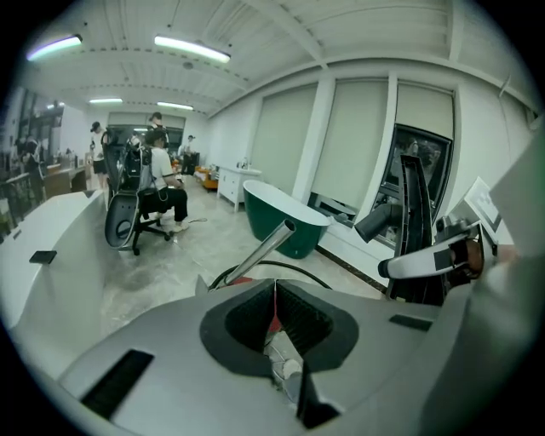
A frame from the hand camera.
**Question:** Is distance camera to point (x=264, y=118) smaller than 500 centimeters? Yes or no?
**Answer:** yes

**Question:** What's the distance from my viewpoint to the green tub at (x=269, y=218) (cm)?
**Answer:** 143.1

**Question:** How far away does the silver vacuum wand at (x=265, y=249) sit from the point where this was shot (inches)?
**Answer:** 11.1

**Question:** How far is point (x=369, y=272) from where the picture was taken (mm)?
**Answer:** 1253

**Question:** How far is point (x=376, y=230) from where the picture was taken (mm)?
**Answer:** 172

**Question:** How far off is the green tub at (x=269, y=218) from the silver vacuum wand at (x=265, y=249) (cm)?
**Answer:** 115.1

